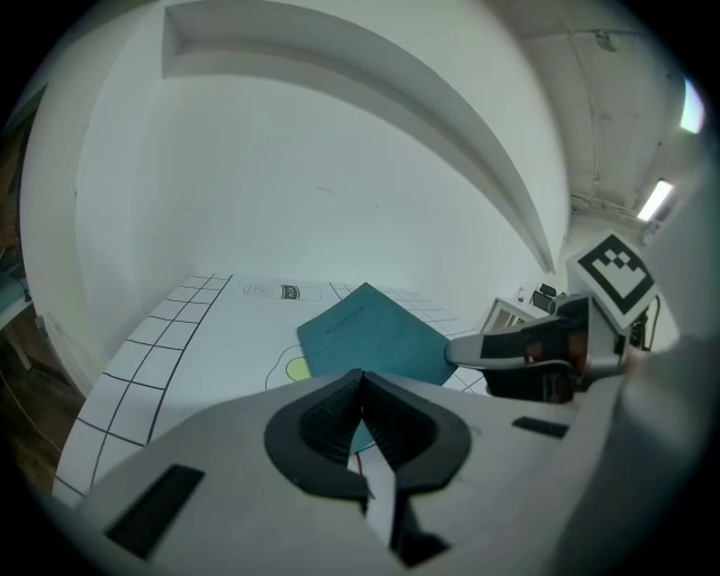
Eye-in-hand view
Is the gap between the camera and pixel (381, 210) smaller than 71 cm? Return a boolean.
True
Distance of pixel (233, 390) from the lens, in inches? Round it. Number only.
6
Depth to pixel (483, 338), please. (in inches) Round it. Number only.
5
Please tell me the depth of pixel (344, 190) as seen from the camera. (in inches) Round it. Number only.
18
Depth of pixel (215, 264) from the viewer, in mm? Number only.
390
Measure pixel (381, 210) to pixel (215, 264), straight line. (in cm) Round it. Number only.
54
